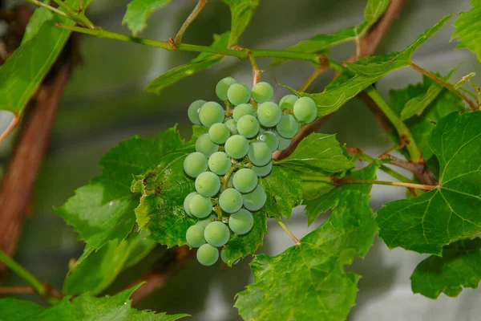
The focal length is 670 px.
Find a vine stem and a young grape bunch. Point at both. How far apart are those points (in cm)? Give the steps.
Vine stem: at (197, 47), depth ≈ 37.1 cm
Young grape bunch: at (236, 160), depth ≈ 35.4 cm
Gap in the image plane ≈ 6.6 cm
Depth gap = 37.1 − 35.4 = 1.7 cm
Straight-line distance = √(gap in the image plane² + depth gap²) = √(6.6² + 1.7²) = 6.8 cm
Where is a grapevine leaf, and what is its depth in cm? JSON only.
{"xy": [365, 75], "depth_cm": 36.0}
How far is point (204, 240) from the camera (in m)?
0.355
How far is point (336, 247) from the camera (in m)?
0.351
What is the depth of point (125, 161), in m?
0.476
